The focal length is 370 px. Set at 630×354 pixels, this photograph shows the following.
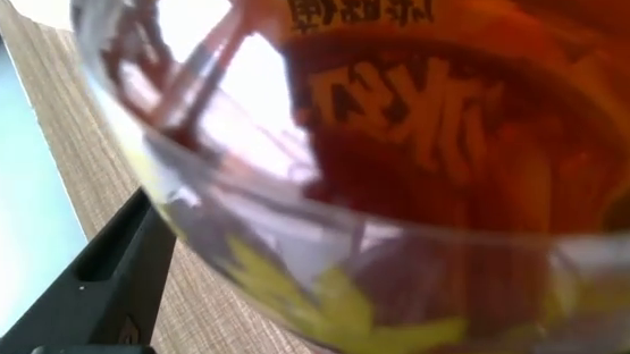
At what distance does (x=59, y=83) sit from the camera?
0.268 meters

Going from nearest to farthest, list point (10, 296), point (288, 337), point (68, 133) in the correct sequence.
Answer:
point (288, 337) < point (68, 133) < point (10, 296)

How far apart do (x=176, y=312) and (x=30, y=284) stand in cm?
106.2

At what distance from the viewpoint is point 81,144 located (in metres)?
0.243

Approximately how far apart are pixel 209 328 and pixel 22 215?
1.183 meters

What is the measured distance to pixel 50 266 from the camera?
0.979 metres

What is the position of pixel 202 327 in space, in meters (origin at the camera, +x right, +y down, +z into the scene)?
(-0.058, 0.078, 0.188)

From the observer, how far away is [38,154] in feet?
3.723

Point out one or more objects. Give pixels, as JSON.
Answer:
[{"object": "bottle", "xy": [397, 151]}]

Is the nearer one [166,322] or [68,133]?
[166,322]

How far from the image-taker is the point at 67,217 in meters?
1.034

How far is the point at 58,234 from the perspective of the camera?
1.018m

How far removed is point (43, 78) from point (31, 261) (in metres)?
0.975

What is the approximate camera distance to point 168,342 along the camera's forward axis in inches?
7.32

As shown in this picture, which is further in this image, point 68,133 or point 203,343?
point 68,133

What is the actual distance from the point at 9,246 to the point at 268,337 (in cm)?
119.1

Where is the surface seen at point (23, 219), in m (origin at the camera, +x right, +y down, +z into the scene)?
(-0.851, 0.124, 1.046)

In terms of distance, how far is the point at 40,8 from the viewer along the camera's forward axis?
23.6 cm
